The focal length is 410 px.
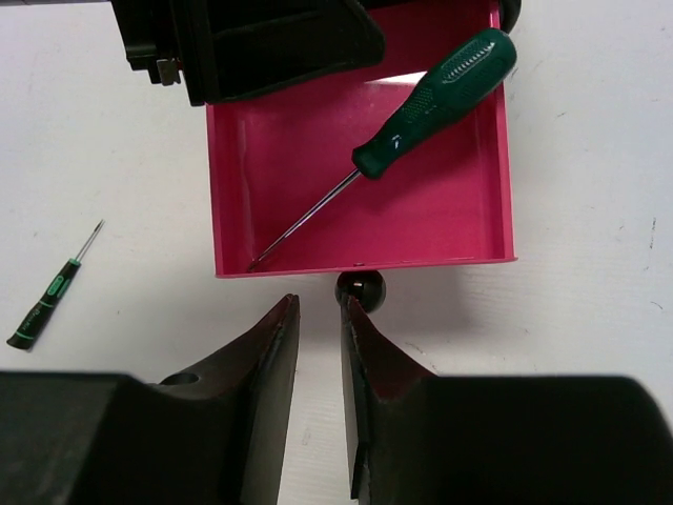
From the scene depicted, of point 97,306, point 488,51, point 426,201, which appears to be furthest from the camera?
point 97,306

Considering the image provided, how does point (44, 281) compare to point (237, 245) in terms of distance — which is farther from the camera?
point (44, 281)

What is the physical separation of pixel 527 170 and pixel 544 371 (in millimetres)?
168

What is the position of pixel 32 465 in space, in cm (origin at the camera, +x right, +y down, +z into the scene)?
(-2.2, 1.5, 3.0)

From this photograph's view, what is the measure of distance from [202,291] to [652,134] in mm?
416

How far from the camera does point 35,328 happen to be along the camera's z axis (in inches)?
15.91

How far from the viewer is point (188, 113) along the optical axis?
44.1 centimetres

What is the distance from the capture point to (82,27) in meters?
0.506

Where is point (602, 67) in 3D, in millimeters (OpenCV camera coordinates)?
(237, -171, 364)

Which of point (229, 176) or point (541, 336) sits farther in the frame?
point (541, 336)

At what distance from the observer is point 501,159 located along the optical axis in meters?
0.220

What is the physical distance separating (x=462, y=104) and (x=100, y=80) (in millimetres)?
454

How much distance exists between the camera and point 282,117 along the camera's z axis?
0.266 meters

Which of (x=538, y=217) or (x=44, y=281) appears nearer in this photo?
(x=538, y=217)

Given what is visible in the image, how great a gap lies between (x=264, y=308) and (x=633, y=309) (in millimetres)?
298

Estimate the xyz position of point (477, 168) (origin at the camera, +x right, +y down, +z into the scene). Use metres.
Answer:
(0.083, -0.053, 0.243)

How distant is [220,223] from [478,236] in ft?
0.506

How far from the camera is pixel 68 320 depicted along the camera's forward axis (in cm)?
40.8

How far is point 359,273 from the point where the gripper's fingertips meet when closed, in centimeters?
9.0

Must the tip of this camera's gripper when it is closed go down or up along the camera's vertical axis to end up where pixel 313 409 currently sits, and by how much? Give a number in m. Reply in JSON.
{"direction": "down", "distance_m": 0.108}

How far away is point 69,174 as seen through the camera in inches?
17.83

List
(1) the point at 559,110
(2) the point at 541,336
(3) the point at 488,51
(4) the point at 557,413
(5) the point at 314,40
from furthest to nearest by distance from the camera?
1. (1) the point at 559,110
2. (2) the point at 541,336
3. (3) the point at 488,51
4. (5) the point at 314,40
5. (4) the point at 557,413

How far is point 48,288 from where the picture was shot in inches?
16.25

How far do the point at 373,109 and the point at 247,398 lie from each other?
226 millimetres

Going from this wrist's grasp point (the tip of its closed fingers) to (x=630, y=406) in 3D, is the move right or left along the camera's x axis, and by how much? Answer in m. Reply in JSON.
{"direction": "right", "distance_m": 0.030}

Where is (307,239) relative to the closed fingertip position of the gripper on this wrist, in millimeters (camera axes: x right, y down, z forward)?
(-12, -29, 115)

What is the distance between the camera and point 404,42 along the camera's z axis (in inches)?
9.56
